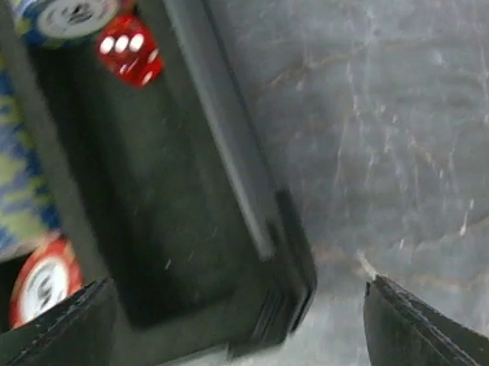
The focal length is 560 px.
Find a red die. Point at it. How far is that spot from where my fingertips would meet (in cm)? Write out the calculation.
Where the fingertips would meet: at (239, 287), depth ≈ 15.0 cm
Red die: at (128, 53), depth ≈ 18.6 cm
Forward = object depth − fingertip depth = 18.6 − 15.0 = 3.6 cm
Right of the fingertips ≈ -3.7 cm
Down from the fingertips ≈ -7.3 cm
Total distance = √(forward² + right² + down²) = √(3.6² + (-3.7)² + (-7.3)²) = 8.9 cm
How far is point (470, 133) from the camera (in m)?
0.201
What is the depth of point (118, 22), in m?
0.186
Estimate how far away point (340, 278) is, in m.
0.220
